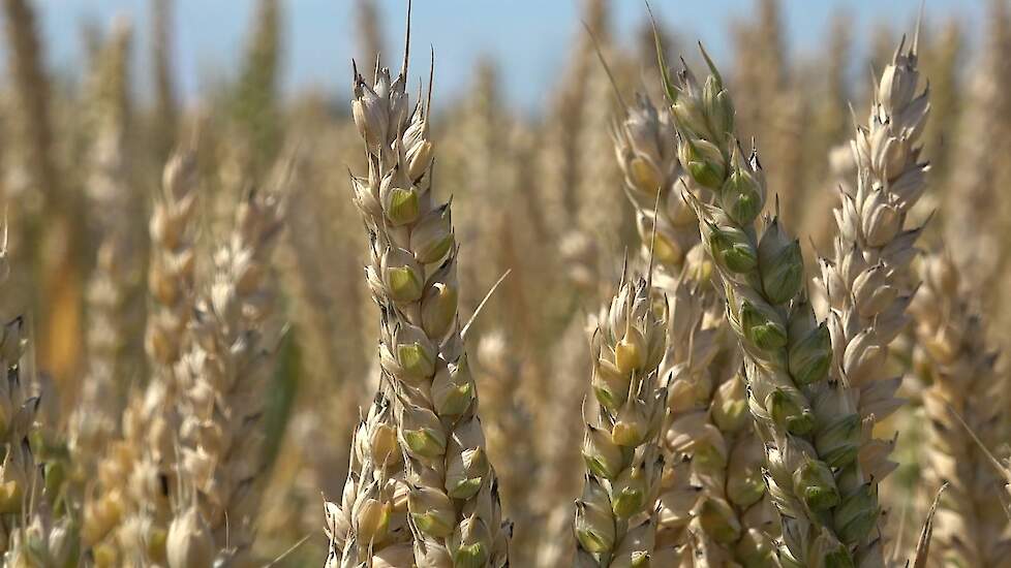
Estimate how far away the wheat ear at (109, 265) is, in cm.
48.8
